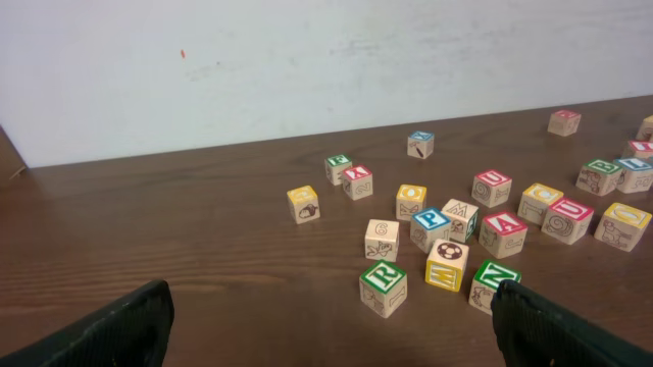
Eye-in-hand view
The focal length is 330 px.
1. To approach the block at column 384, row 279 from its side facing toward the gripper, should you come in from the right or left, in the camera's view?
left
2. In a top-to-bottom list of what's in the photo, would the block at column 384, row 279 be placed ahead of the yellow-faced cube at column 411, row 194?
no
